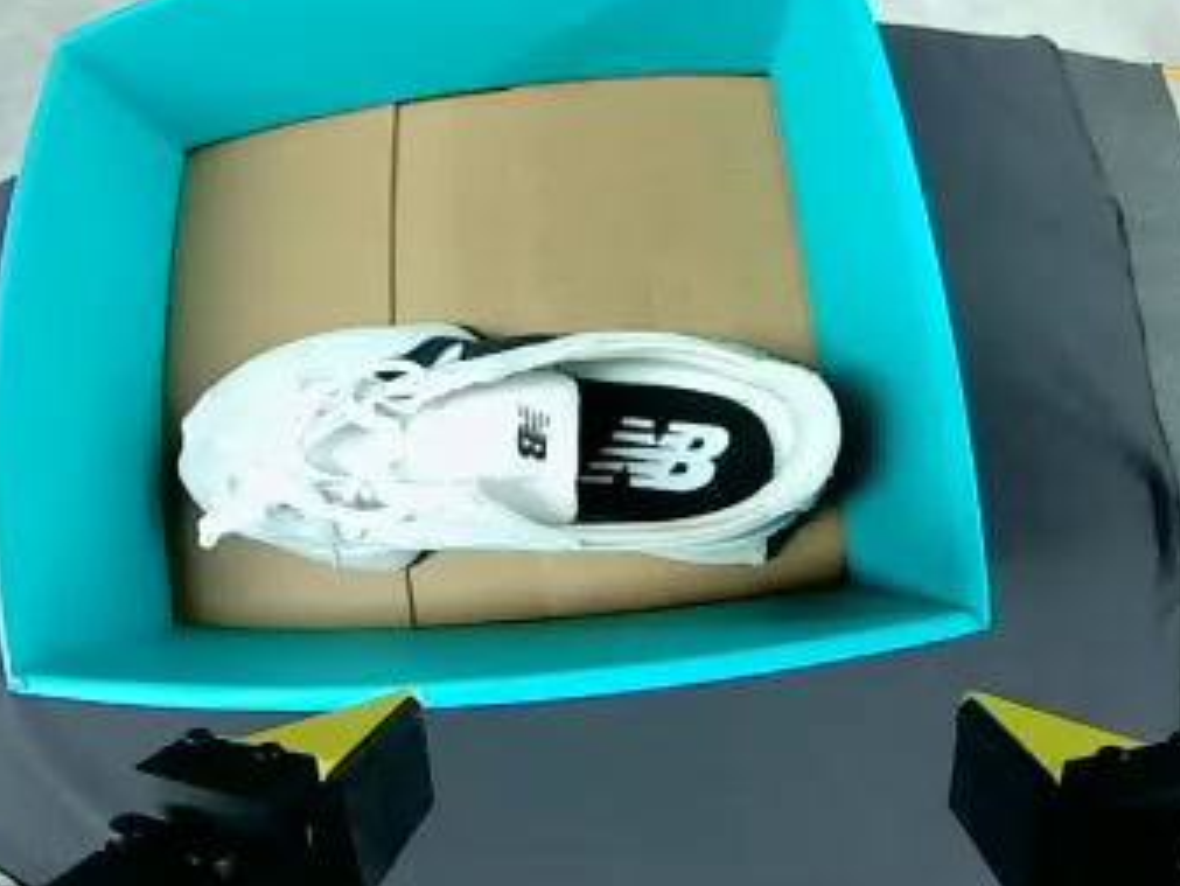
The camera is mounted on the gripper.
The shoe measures 7.3 centimeters across.
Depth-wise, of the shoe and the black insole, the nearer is the shoe.
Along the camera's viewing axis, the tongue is 25.6 centimeters out.
